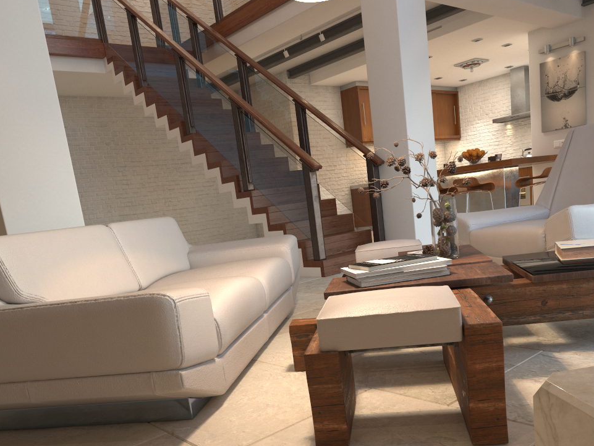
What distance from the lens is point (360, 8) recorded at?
7.48 meters

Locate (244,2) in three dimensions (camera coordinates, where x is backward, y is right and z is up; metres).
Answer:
(-7.63, -0.68, 2.81)

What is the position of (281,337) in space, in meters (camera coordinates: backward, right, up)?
(-3.01, -0.09, -0.65)

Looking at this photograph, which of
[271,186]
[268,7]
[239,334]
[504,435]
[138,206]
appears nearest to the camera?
[504,435]

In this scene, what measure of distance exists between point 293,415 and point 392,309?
624mm

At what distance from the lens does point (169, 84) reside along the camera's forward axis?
23.0 feet

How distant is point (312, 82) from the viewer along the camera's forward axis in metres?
10.5

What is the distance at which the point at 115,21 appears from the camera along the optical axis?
25.7 ft

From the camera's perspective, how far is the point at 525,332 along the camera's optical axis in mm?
2498

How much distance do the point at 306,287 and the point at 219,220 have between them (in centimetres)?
643

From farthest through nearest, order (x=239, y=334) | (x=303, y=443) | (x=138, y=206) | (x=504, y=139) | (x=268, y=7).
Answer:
(x=504, y=139) > (x=138, y=206) > (x=268, y=7) > (x=239, y=334) > (x=303, y=443)

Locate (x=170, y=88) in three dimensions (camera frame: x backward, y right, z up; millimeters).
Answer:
(-7002, -1538, 1611)

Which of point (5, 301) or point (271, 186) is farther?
point (271, 186)

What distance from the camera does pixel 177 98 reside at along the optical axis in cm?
691

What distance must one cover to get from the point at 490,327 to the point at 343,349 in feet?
1.33

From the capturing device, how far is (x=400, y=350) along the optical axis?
8.08ft

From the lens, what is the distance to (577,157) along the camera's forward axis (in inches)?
146

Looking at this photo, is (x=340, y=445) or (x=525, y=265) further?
(x=525, y=265)

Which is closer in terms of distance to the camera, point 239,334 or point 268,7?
point 239,334

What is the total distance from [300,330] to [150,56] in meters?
5.85

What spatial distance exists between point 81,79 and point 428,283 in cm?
769

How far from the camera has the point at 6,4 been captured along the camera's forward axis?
129 inches

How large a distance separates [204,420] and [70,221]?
1.96 meters
